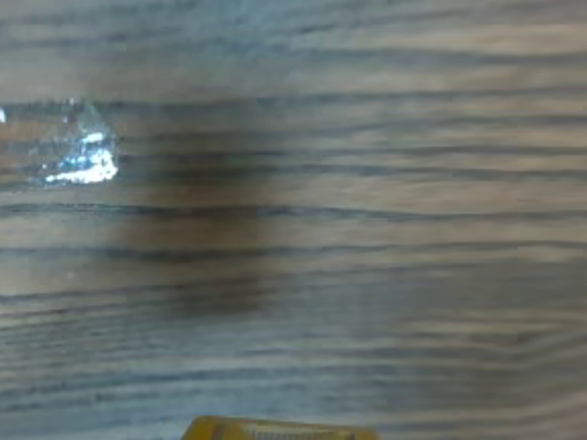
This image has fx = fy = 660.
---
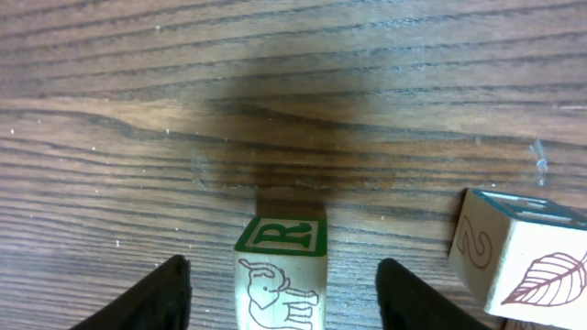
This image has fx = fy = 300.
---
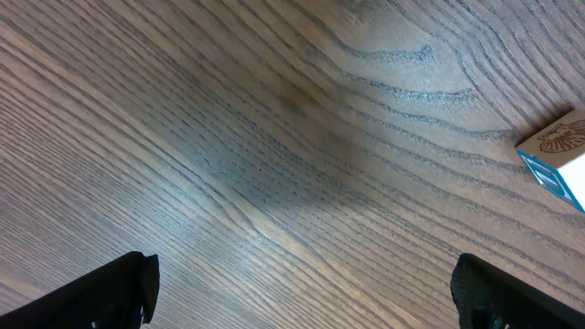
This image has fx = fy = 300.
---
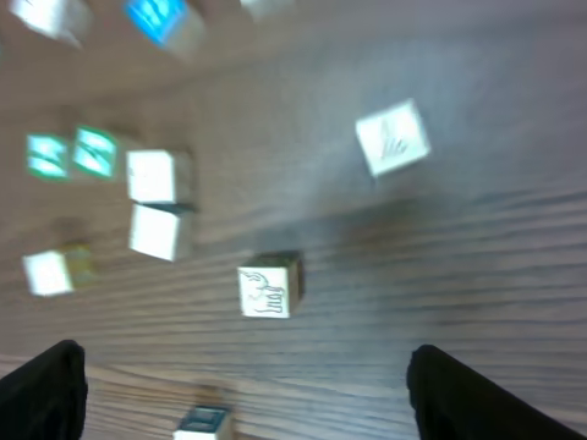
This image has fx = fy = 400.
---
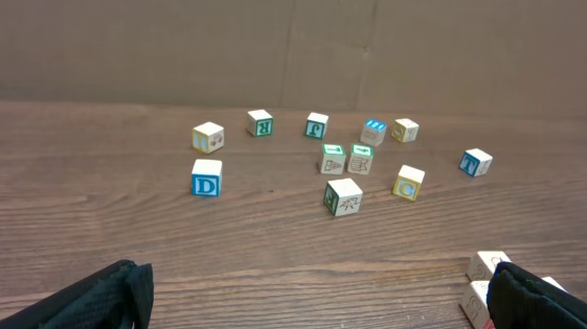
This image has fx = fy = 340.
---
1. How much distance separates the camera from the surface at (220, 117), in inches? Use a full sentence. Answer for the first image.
The range from the camera to the surface at (220, 117) is 5.7 in.
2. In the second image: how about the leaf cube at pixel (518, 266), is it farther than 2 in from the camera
yes
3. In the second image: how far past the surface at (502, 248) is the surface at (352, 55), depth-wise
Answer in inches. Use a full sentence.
From the viewpoint, the surface at (352, 55) is farther than the surface at (502, 248) by approximately 0.8 in.
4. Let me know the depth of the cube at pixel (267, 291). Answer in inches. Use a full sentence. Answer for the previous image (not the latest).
The camera is separated from the cube at pixel (267, 291) by 9.4 in.
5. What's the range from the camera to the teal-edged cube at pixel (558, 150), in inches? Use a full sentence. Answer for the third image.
The z-distance from the camera to the teal-edged cube at pixel (558, 150) is 5.0 in.
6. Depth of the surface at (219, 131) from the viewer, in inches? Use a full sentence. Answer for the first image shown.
The range from the camera to the surface at (219, 131) is 5.8 in.
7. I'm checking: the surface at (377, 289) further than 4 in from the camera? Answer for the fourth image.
yes
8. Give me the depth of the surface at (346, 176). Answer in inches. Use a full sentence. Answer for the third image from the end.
Judging by eye, the surface at (346, 176) is 6.4 in from the camera.
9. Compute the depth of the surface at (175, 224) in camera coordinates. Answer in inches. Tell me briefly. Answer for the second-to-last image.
The surface at (175, 224) is at a depth of 9.8 in.
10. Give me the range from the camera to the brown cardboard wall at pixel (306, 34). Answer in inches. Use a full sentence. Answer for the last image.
The brown cardboard wall at pixel (306, 34) lies at roughly 22.8 in from the camera.
